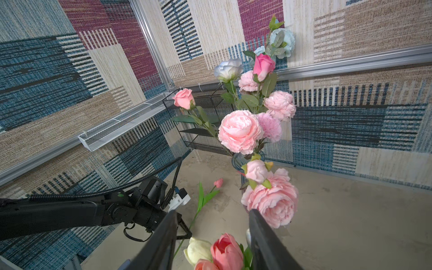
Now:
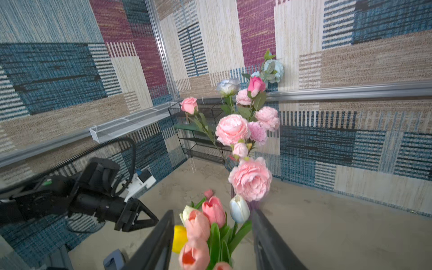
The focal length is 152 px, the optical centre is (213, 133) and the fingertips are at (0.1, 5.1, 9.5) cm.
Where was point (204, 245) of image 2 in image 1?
out of view
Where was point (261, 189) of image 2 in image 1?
[286, 213]
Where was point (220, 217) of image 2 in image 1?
[236, 263]
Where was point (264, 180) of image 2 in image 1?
[290, 203]
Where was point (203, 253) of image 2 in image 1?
out of view
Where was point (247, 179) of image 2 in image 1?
[268, 205]
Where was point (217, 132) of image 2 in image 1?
[221, 135]
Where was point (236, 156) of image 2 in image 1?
[251, 180]
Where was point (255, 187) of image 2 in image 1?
[279, 211]
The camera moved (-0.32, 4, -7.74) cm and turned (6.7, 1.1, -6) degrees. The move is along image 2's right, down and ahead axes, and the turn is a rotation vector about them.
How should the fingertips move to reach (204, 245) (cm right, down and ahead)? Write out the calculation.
Same point in image 1: out of view, so can't triangulate
Depth by eye: about 17.0 cm
Right of the camera: about -1.0 cm
Down from the camera: about 11.6 cm
From the fingertips = (right, down, depth) - fingertips = (-1.0, 11.6, 17.0) - (0.1, 5.1, 9.5) = (-1.1, 6.5, 7.5) cm
Would the fingertips close on that exact spot? no
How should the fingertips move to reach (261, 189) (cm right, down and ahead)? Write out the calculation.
Same point in image 1: (286, 213)
Lens distortion: small
Without the rotation = (286, 213) rotated by (-6.7, -1.1, 6) degrees = (278, 244)
Shift in y = 244 - 189 = 55 px
Pixels from centre = 244 - 133 = 111 px
Depth = (focal length * move down - pixels from centre * move ahead) / shift = (152 * 4 - 111 * (-7.74)) / 55 = (608 - (-859.14)) / 55 = 1467.14 / 55 = 26.7 cm
Right of the camera: about 8.3 cm
Down from the camera: about 9.1 cm
From the fingertips = (right, down, depth) - fingertips = (8.3, 9.1, 26.7) - (0.1, 5.1, 9.5) = (8.2, 4.0, 17.2) cm
Would the fingertips close on that exact spot? no
